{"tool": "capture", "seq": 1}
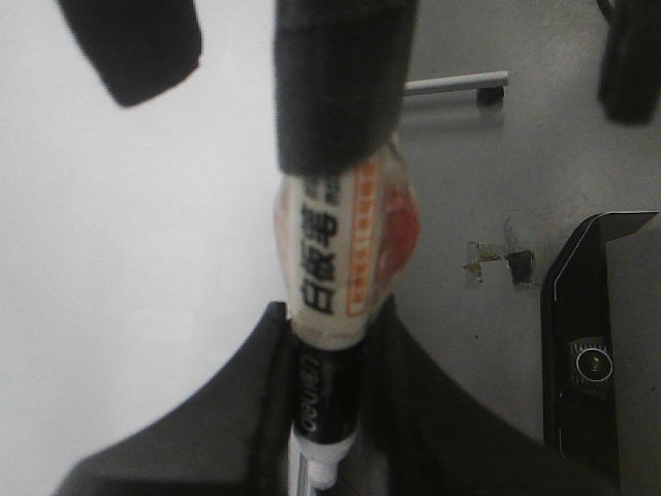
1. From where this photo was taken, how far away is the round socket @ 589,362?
The z-distance from the camera to the round socket @ 589,362 is 784 millimetres.
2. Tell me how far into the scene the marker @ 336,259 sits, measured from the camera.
The marker @ 336,259 lies at roughly 88 millimetres from the camera.
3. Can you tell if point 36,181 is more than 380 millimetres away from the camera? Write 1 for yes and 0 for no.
0
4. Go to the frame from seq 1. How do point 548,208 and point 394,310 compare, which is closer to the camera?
For point 548,208 versus point 394,310, closer to the camera is point 394,310.
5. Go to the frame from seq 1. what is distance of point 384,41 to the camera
Judging by eye, point 384,41 is 70 millimetres from the camera.
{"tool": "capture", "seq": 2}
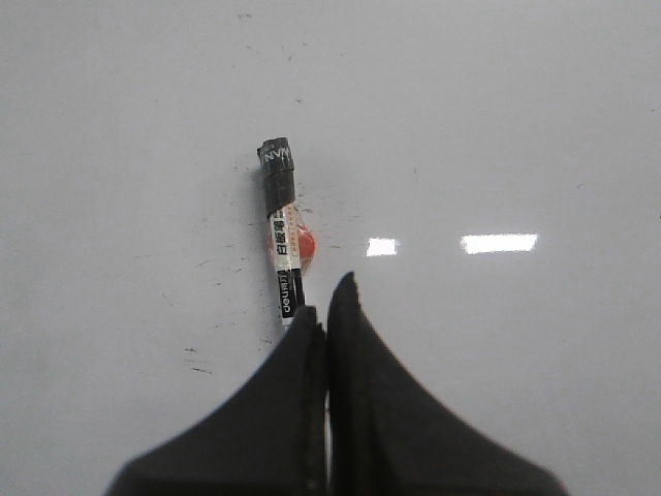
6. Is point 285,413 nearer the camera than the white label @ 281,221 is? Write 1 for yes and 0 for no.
1
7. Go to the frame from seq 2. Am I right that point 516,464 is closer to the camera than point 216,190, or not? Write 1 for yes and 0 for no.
1
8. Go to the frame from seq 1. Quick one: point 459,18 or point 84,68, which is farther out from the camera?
Of point 84,68 and point 459,18, the more distant from the viewpoint is point 459,18.
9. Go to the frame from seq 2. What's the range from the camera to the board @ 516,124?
The range from the camera to the board @ 516,124 is 334 millimetres.
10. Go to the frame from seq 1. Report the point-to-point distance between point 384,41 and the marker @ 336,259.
Going straight from point 384,41 to the marker @ 336,259 covers 36 millimetres.
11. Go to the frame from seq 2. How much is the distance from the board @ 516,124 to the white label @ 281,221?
The board @ 516,124 and the white label @ 281,221 are 168 millimetres apart.
